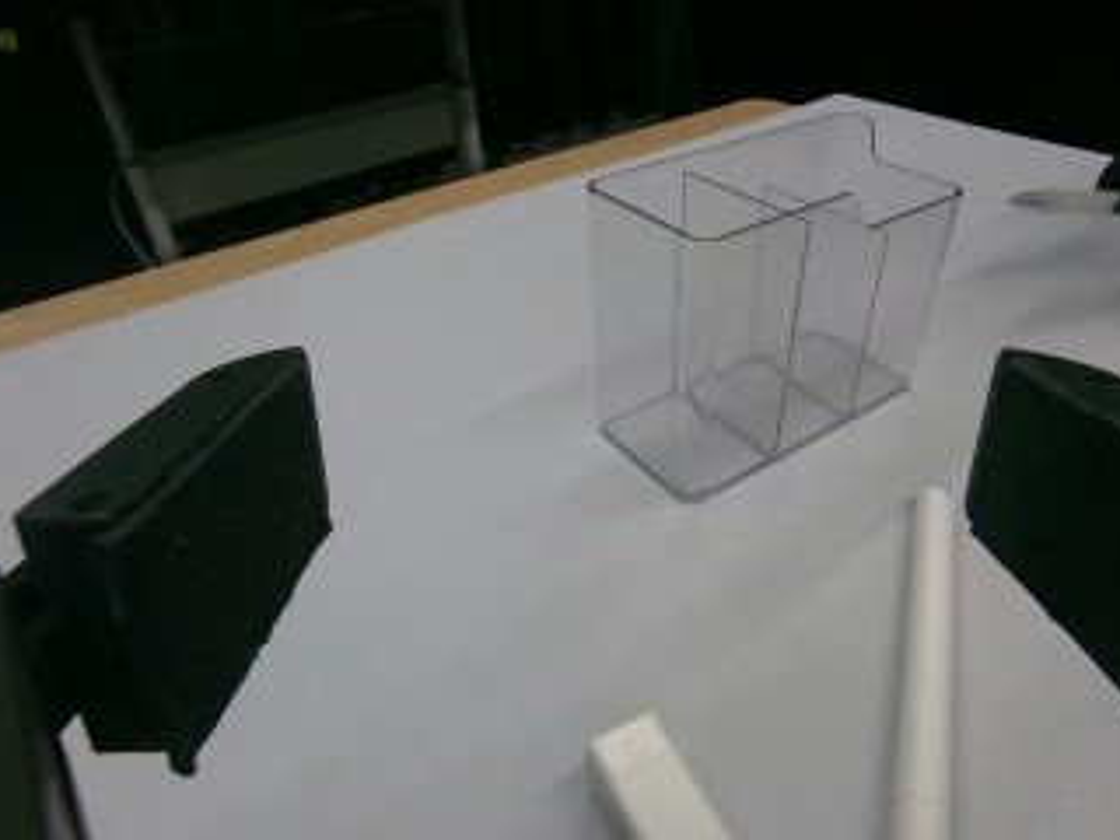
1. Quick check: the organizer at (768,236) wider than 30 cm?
no
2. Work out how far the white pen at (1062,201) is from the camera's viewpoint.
36.4 cm, roughly.
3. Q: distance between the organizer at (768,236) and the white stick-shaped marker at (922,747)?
~14.4 cm
